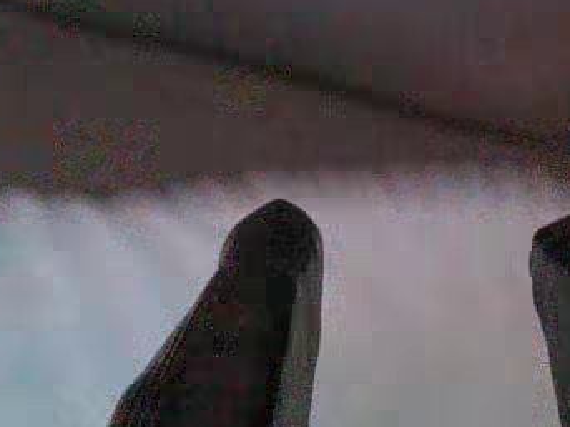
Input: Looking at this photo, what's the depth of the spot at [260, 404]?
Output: 0.062 m
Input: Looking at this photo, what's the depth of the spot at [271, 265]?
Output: 0.079 m
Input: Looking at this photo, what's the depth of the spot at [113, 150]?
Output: 0.376 m
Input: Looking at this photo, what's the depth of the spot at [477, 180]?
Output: 0.389 m
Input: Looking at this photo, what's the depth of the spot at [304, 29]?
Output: 0.453 m
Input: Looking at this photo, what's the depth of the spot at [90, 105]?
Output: 0.412 m
